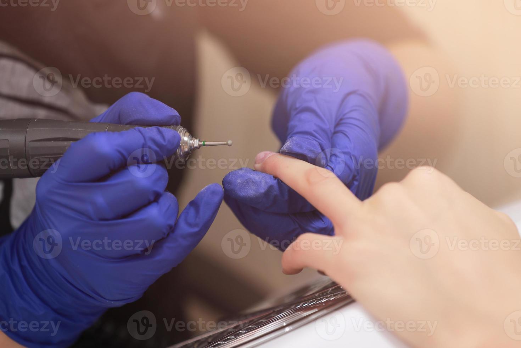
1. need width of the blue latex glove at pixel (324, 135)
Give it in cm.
About 8.1cm.
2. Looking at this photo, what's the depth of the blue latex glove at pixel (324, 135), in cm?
That's 21.9cm.
